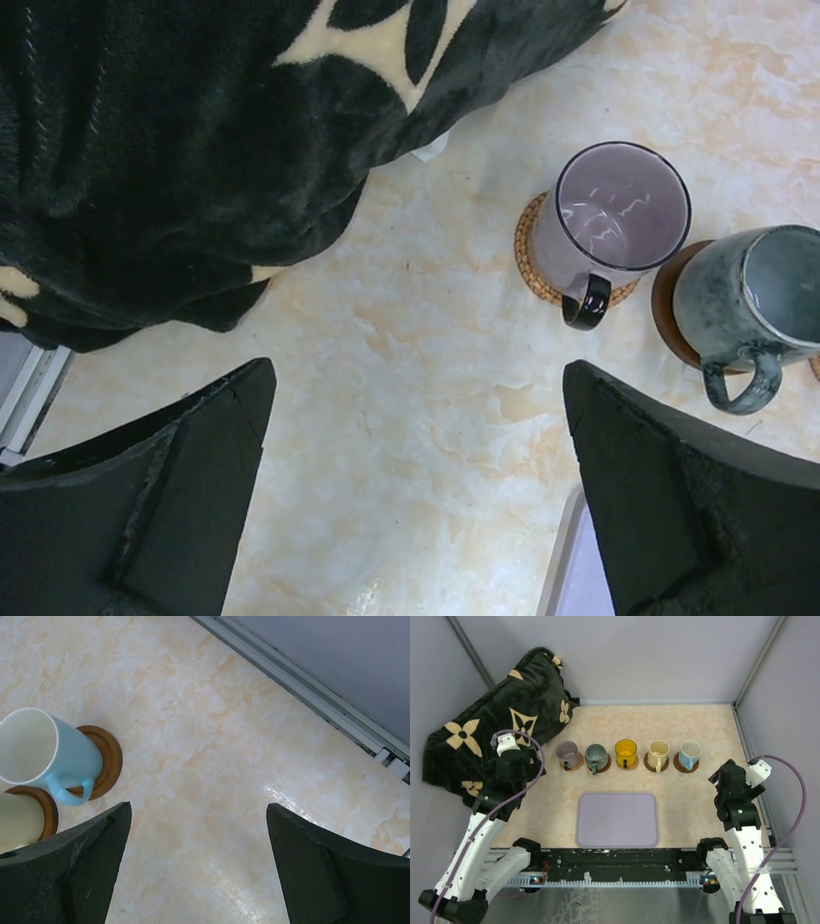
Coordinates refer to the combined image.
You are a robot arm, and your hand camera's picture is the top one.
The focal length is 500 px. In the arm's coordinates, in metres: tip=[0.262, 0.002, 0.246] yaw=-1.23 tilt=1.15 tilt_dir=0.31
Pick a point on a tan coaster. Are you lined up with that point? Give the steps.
Tan coaster: pixel (523, 253)
Going straight down, the gripper lands at: (406, 419)
Gap right in the picture: about 0.091 m
Gap up in the picture: about 0.128 m
Picture right, in the arm's axes = (cos(yaw), sin(yaw)) = (cos(-1.23), sin(-1.23)) = (0.334, -0.942)
Picture up, in the arm's axes = (-sin(yaw), cos(yaw)) = (0.942, 0.334)
Move = gap right * picture right + gap up * picture up = 0.091 * (0.334, -0.942) + 0.128 * (0.942, 0.334) = (0.151, -0.043) m
Goal = tip + move = (0.262, 0.002) + (0.151, -0.043) = (0.413, -0.041) m
Distance to move = sqrt(0.151^2 + (-0.043)^2) = 0.157 m
Lined up (within 0.02 m)? 0.157 >= 0.02, so no
